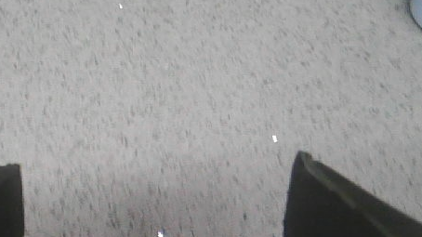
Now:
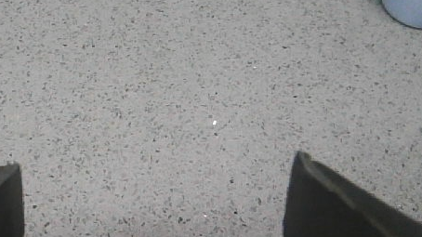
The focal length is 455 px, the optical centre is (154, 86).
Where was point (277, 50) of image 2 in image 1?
[295, 67]
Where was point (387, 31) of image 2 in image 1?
[415, 44]
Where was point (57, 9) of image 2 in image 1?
[57, 21]
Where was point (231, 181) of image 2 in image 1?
[246, 221]
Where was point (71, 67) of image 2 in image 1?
[72, 89]
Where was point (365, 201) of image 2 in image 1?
on the gripper
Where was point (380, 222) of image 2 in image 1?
on the gripper
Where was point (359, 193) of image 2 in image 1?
on the gripper
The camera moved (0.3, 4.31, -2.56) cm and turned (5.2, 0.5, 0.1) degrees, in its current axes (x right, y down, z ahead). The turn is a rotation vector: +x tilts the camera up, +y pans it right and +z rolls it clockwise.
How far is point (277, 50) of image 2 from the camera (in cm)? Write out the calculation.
In image 1: (295, 67)
Lens distortion: small
With the camera's turn undone = (295, 67) rotated by (-5.2, -0.5, -0.1) degrees = (291, 108)
Parallax in y = 108 - 50 = 58 px
Pixels from centre = 108 - 86 = 22 px
Depth = (focal length · move down - pixels from centre · move ahead) / parallax = (455 · 4.31 - 22 · (-2.56)) / 58 = (1961.05 - (-56.32)) / 58 = 2017.37 / 58 = 34.8 cm
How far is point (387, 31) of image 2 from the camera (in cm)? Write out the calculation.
In image 1: (415, 44)
Lens distortion: small
With the camera's turn undone = (415, 44) rotated by (-5.2, -0.5, -0.1) degrees = (409, 85)
Parallax in y = 85 - 31 = 54 px
Pixels from centre = 85 - 86 = -1 px
Depth = (focal length · move down - pixels from centre · move ahead) / parallax = (455 · 4.31 - (-1) · (-2.56)) / 54 = (1961.05 - 2.56) / 54 = 1958.49 / 54 = 36.3 cm
